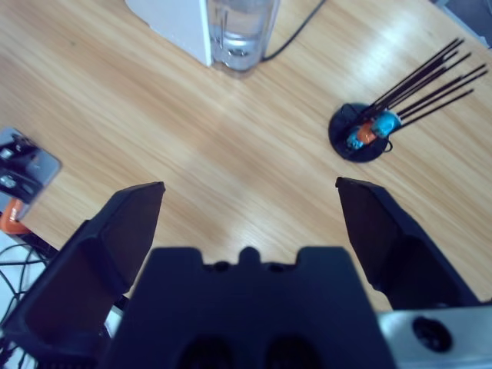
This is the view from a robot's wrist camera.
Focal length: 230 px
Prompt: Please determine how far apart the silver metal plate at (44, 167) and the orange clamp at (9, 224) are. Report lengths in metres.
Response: Straight line: 0.098m.

